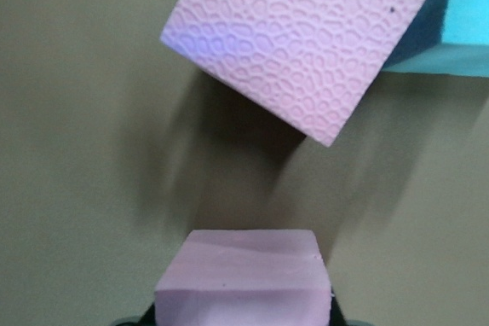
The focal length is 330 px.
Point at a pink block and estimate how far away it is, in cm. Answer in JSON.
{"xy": [244, 294], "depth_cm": 11.5}
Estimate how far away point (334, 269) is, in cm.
17.8
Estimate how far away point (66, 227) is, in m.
0.171
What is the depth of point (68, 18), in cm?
15.0
